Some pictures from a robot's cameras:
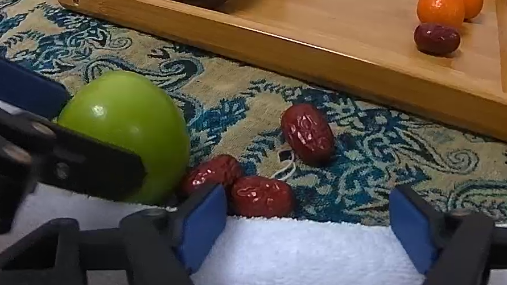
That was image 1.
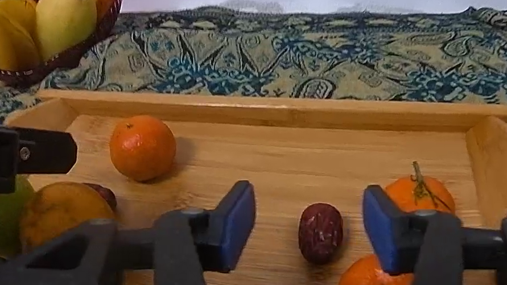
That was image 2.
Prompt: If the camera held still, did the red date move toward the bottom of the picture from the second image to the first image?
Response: no

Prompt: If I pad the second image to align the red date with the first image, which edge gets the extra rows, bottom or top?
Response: bottom

